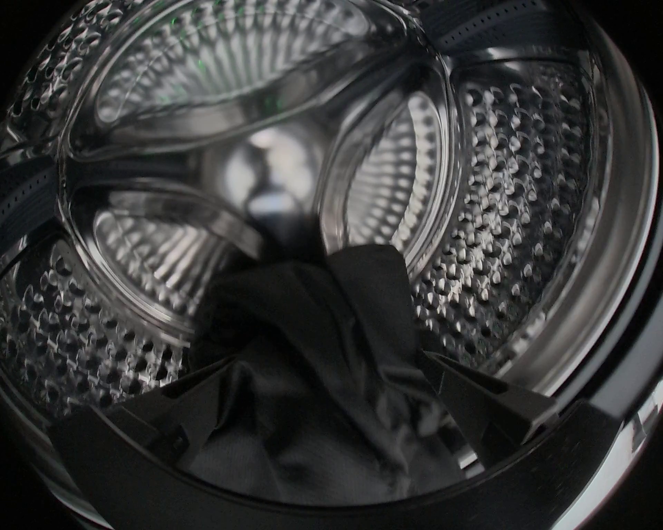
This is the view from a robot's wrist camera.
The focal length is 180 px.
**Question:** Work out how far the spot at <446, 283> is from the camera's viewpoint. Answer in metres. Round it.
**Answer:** 0.24 m

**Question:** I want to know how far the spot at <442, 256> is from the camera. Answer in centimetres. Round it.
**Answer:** 25 cm

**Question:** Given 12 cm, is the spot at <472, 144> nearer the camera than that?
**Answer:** No

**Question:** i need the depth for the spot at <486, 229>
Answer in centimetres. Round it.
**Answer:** 19 cm

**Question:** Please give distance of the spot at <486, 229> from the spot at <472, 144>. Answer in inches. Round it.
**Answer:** 5 in

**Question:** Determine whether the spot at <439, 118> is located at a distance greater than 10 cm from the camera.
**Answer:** Yes

